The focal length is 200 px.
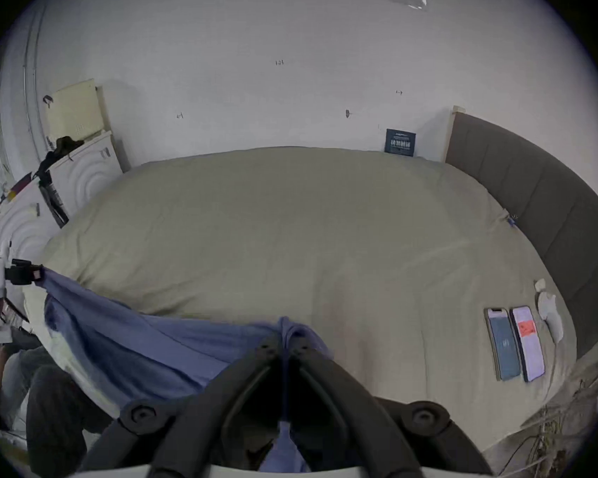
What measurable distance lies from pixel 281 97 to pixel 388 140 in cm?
64.2

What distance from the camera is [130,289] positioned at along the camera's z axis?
30.4 centimetres

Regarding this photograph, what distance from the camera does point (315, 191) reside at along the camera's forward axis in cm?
56.0

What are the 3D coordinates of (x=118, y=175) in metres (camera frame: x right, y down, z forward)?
(-1.348, -0.500, 1.044)

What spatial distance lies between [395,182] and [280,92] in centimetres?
77.3

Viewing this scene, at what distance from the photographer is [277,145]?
108.5cm

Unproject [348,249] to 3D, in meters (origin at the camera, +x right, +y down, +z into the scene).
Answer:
(0.095, 0.021, 0.379)

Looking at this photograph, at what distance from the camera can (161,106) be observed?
0.90m

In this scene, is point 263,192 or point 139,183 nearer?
point 263,192

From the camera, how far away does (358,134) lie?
1006 mm

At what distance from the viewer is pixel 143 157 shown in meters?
1.13

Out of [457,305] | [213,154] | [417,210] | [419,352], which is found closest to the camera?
[419,352]

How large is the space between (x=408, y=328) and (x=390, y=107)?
3.634 feet

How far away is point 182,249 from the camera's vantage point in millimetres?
389

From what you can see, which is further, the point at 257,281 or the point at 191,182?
the point at 191,182

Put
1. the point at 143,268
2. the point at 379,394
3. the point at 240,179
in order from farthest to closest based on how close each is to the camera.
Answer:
the point at 240,179, the point at 143,268, the point at 379,394

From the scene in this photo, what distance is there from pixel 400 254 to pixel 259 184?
456 millimetres

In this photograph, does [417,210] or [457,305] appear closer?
[457,305]

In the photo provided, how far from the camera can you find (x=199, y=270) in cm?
34.6

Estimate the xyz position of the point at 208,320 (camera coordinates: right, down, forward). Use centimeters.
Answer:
(-13.9, 12.5, 27.2)

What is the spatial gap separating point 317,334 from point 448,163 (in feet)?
3.38

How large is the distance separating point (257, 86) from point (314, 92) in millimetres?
304

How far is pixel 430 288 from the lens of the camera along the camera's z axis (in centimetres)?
30.2
